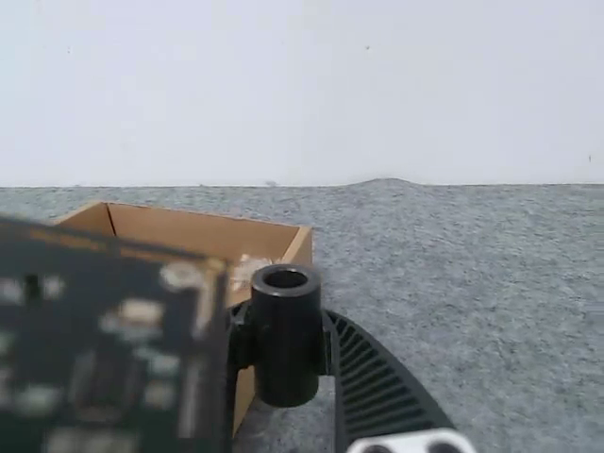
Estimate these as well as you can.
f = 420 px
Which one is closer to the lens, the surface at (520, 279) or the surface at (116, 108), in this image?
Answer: The surface at (520, 279).
